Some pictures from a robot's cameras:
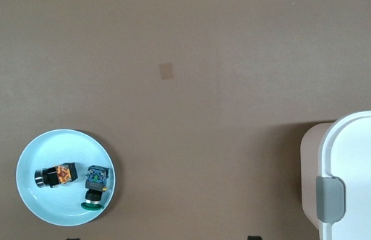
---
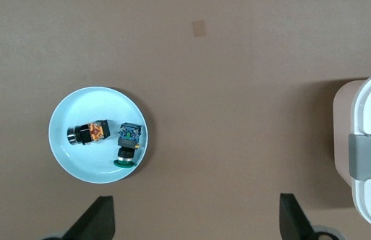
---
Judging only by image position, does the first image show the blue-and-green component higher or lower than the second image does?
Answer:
lower
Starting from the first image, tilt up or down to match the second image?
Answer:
down
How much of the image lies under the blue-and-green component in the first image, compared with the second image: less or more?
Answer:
less
